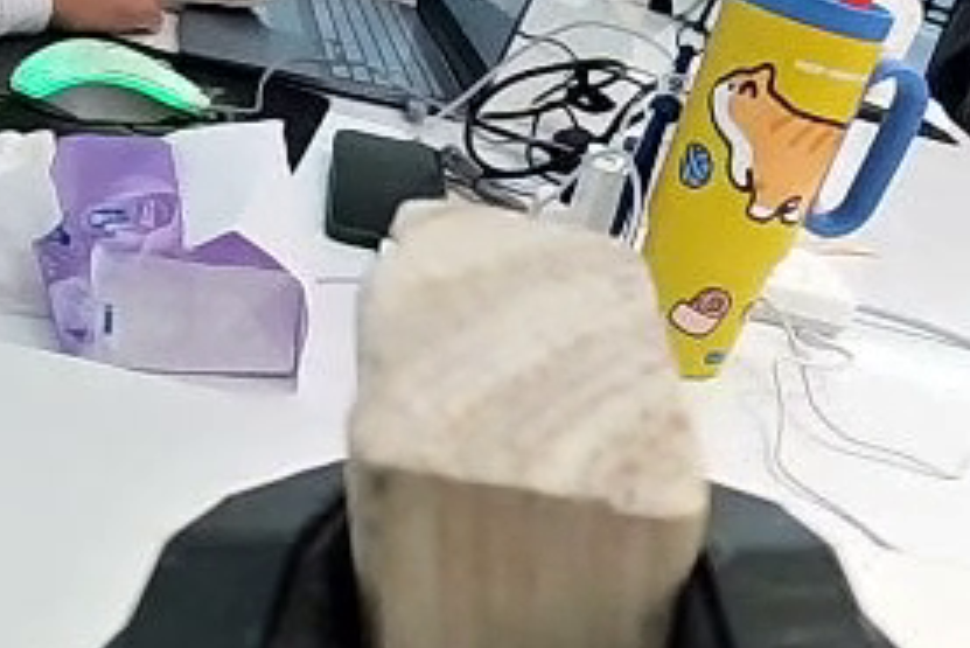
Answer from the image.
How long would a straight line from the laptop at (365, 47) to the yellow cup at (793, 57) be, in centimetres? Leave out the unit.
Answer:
57
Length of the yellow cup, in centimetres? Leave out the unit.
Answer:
21
